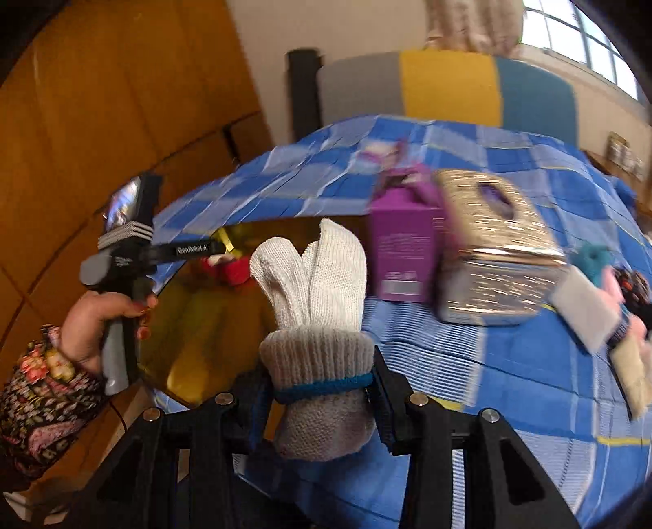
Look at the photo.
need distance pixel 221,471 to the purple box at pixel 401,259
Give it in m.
0.219 m
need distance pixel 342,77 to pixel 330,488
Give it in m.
1.238 m
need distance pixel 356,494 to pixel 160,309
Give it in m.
0.341 m
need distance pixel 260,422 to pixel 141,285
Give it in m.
0.197 m
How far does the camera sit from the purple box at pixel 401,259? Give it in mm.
227 mm
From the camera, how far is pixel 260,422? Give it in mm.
75 mm
